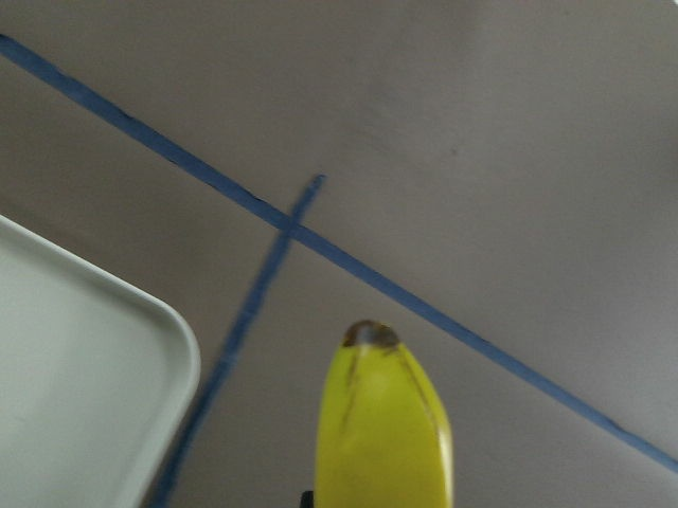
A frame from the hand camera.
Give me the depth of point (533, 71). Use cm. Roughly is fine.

36 cm from the camera.

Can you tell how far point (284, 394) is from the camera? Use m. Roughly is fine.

0.27 m.

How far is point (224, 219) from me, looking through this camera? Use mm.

266 mm from the camera.

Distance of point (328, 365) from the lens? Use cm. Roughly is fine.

It's roughly 28 cm from the lens.

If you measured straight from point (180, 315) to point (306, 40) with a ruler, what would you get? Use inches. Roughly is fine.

The distance is about 7 in.

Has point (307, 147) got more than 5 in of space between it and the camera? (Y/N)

Y

